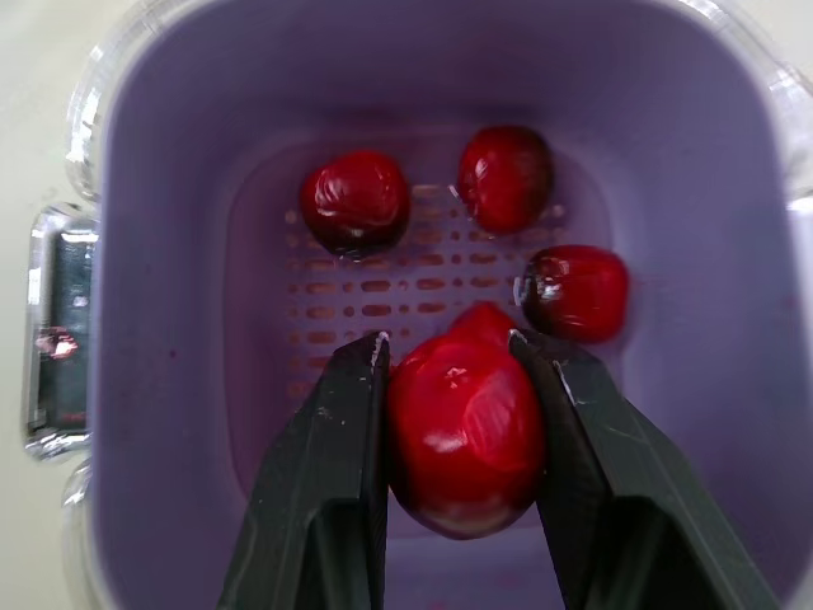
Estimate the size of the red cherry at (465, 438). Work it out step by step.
Physical span ≈ 3.0 cm
Opposite edges: (461, 340), (471, 538)
Span in the image = sqrt((471 - 461)^2 + (538 - 340)^2) = 198 px
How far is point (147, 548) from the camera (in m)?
0.098
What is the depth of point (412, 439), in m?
0.072
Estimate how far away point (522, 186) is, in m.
0.145
